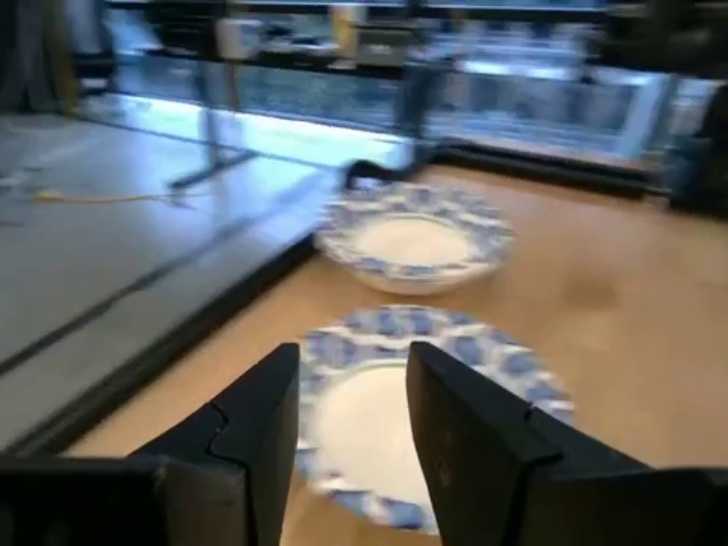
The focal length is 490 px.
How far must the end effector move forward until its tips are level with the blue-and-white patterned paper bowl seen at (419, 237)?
approx. 16.3 inches
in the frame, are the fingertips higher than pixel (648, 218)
no
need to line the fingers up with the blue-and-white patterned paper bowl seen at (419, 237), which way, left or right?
right
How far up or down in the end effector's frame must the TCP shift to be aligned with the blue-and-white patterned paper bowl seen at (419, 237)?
3.3 inches down
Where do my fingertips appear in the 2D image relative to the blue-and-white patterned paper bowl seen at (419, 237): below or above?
below
